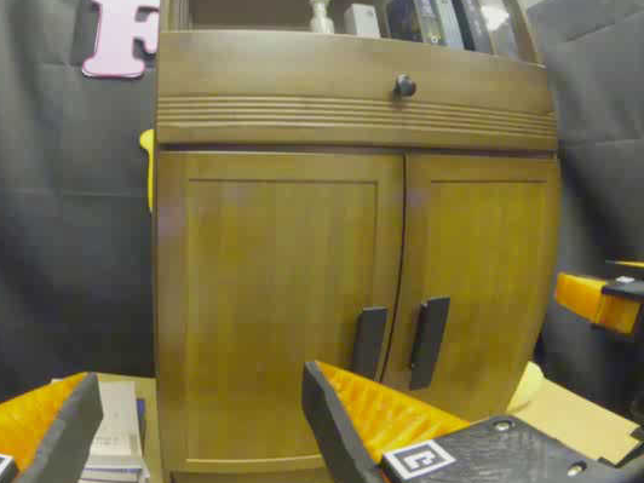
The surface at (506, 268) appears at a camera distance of 16 inches.
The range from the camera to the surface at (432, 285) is 15 inches.
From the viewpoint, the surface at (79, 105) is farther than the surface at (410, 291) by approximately 17 inches.
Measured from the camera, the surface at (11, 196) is 30 inches away.
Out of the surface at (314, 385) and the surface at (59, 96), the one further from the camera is the surface at (59, 96).
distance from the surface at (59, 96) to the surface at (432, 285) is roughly 40 inches
